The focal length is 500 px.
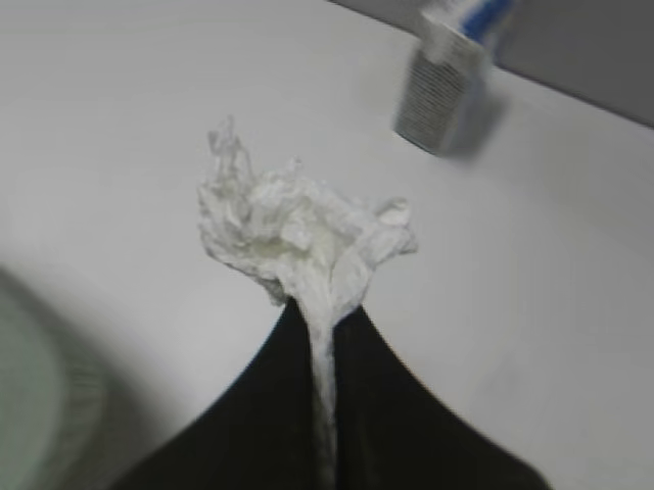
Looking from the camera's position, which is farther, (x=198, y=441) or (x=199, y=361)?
(x=199, y=361)

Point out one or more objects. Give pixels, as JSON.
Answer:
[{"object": "wad", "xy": [297, 230]}]

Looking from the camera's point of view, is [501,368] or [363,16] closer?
[501,368]

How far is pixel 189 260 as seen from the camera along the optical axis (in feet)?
0.960

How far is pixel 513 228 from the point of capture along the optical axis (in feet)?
1.024

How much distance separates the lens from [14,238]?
29.4 centimetres

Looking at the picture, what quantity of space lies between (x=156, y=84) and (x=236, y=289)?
15.6cm

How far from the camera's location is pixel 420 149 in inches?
12.96

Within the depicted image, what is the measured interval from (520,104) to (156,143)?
9.66 inches

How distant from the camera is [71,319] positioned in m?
0.277

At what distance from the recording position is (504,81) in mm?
354

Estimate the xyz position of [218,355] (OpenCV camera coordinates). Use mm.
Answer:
(-60, 70, 273)

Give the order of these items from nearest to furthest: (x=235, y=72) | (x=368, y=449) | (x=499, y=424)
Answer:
(x=368, y=449)
(x=499, y=424)
(x=235, y=72)

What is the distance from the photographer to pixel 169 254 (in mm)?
294

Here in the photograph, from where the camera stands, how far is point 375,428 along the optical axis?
2.65 inches

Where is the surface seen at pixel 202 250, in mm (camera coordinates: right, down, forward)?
(-74, 14, 296)

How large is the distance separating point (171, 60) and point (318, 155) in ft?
0.412

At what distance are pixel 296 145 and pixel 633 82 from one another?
0.729ft
